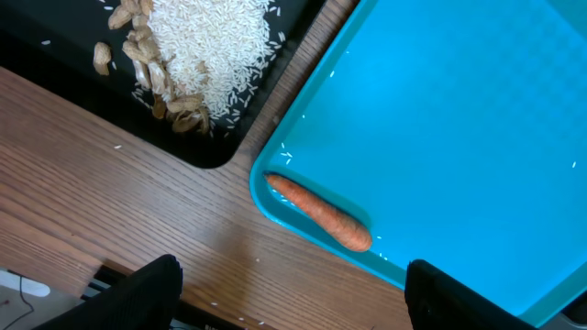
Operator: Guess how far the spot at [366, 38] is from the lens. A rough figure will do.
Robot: The depth is 25 cm.
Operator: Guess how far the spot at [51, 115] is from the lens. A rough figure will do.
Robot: The depth is 26 cm.
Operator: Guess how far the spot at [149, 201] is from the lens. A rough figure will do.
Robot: The depth is 30 cm.
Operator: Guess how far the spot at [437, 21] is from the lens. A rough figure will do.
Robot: The depth is 24 cm.
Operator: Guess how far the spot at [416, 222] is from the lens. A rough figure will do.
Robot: The depth is 32 cm.
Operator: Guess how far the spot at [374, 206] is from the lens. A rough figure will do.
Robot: The depth is 31 cm.
